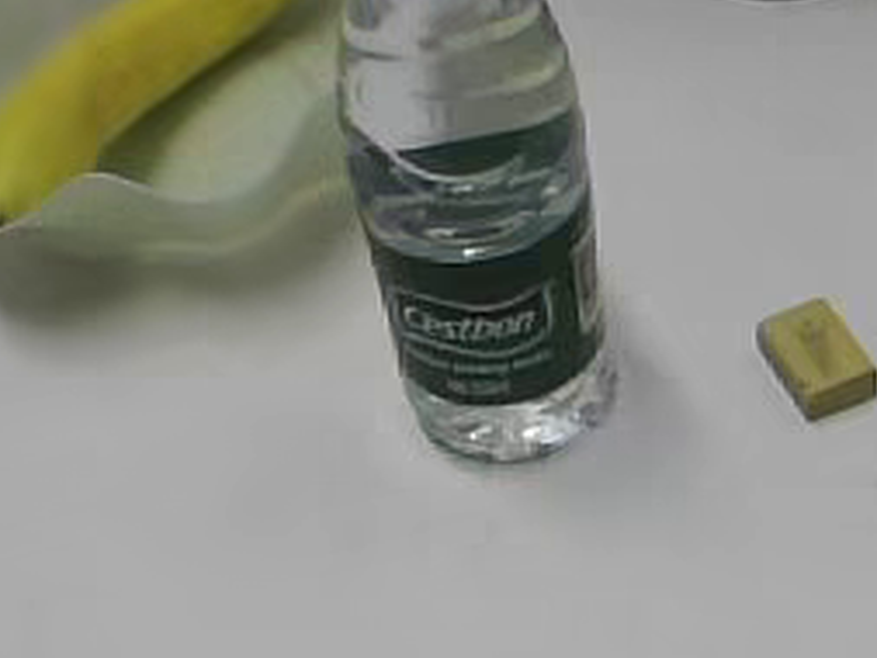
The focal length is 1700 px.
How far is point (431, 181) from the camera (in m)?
0.393
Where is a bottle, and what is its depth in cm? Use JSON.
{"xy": [459, 102], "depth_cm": 38.1}
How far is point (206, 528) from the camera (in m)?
0.462
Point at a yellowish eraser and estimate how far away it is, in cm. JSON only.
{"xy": [812, 351], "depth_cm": 46.5}
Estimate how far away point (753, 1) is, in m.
0.587
